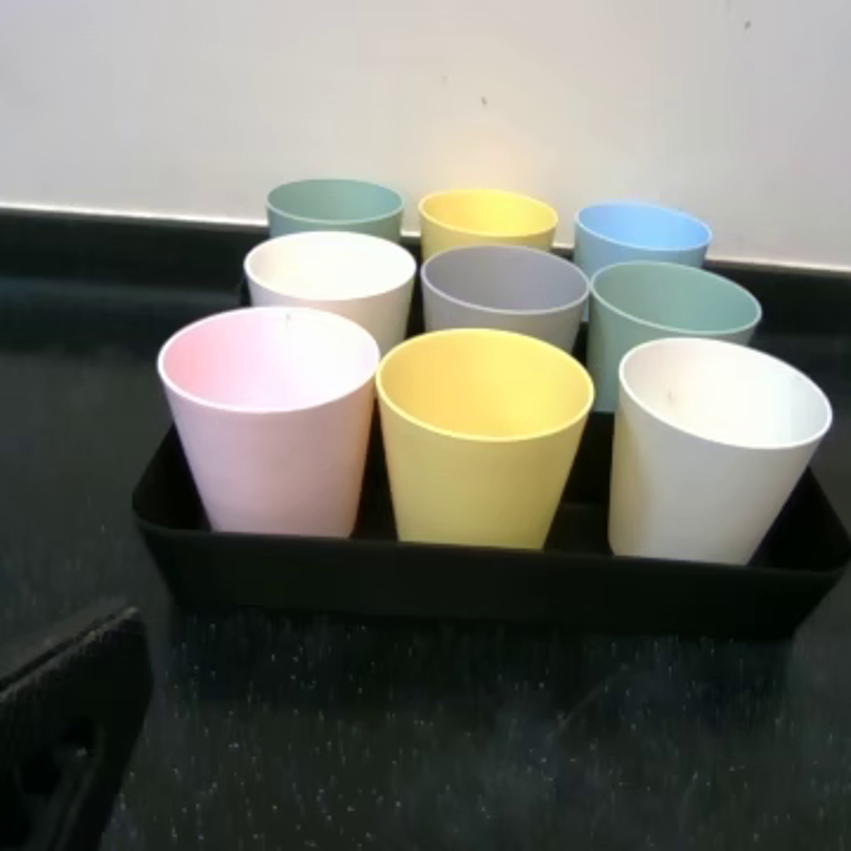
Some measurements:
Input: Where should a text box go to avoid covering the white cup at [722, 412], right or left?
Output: left
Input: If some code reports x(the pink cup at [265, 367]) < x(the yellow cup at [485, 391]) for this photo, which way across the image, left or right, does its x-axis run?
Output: right
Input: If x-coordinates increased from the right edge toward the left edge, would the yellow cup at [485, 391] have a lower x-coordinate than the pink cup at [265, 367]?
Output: yes
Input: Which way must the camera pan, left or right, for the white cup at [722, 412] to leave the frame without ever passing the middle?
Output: left
